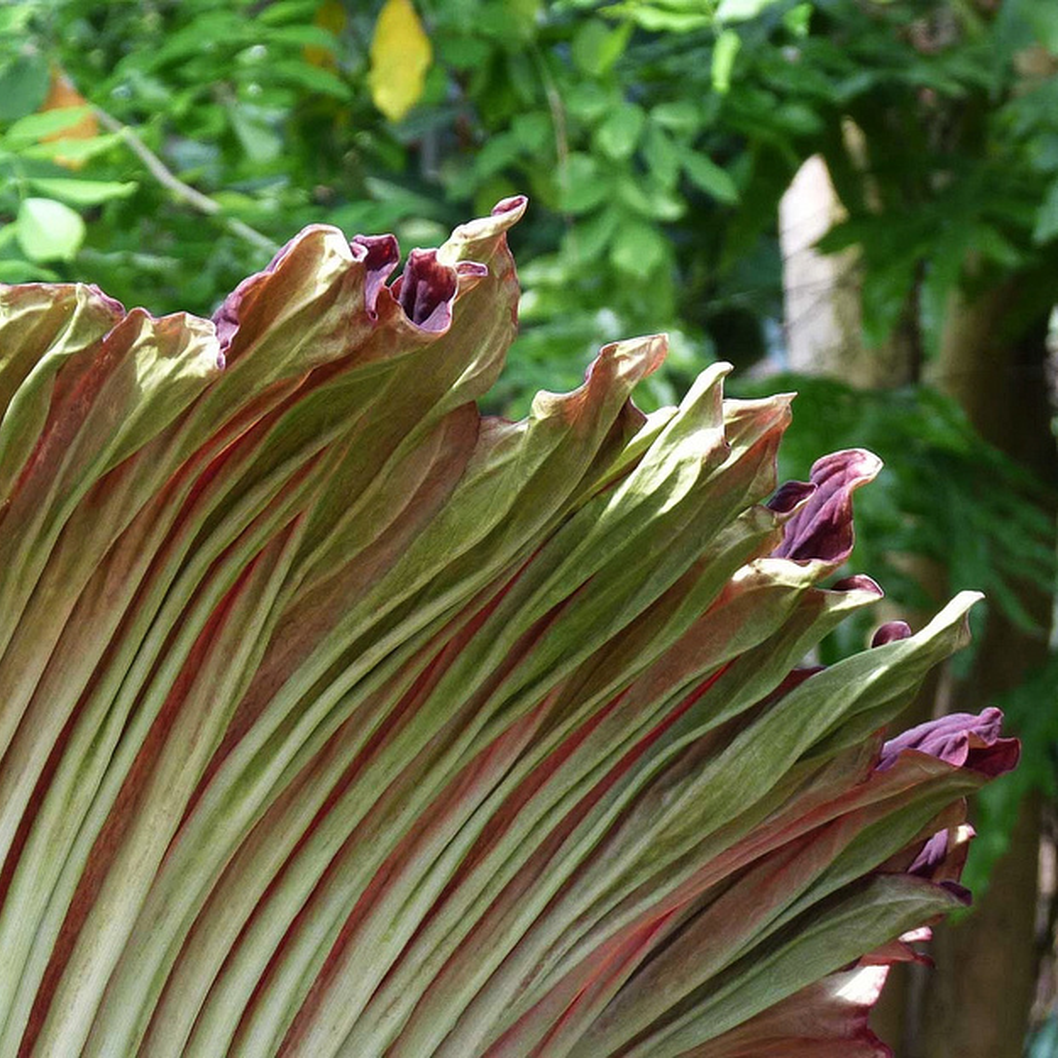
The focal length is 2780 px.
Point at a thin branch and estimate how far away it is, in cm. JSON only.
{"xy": [180, 185], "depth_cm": 193.7}
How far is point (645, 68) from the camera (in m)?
2.230
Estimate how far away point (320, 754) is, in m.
0.896
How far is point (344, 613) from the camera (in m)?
0.872
